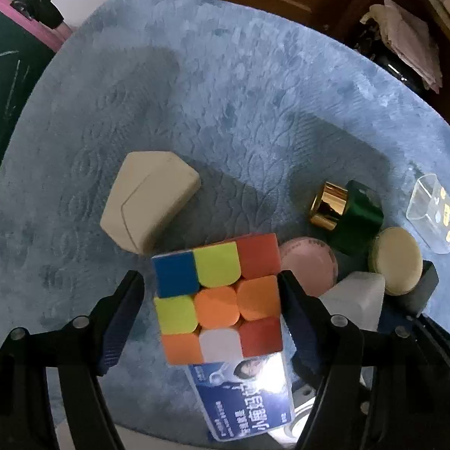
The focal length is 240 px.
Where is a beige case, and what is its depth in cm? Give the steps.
Position in the image: (149, 199)
Endpoints: (112, 239), (175, 154)
Apparent size = √((175 − 112)² + (239 − 154)²) = 106 px
True size ≈ 5.9 cm
Distance = focal length × true size / apparent size = 240 × 5.9 / 106 = 13.4 cm
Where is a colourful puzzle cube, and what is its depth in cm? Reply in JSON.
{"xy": [220, 298], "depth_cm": 9.3}
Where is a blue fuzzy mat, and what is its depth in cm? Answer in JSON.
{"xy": [245, 92], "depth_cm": 15.4}
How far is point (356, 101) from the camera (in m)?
0.16
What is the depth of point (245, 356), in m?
0.09
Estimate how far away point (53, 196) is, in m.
0.15
